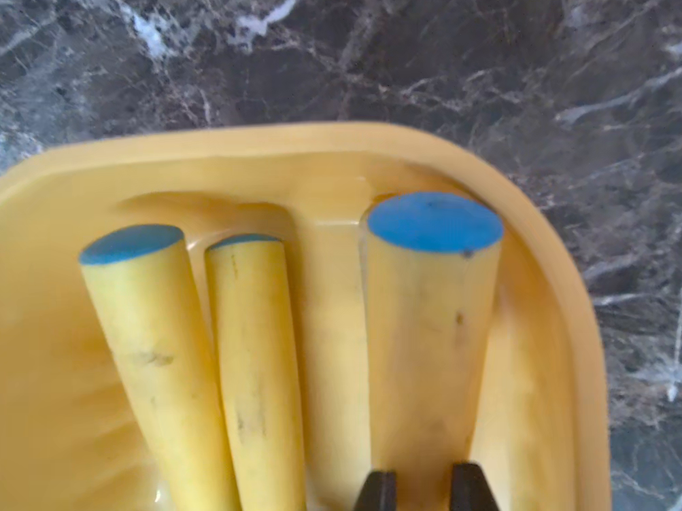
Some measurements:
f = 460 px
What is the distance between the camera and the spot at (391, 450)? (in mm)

Looks like 98 millimeters.

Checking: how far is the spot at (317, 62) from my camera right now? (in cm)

I'd estimate 16.6 centimeters.

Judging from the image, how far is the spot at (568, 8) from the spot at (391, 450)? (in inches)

The distance is about 5.3 inches.

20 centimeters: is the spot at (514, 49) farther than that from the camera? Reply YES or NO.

NO

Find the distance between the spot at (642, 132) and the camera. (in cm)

12.9 centimeters or so.

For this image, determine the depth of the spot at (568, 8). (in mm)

Somewhere near 135 millimeters.

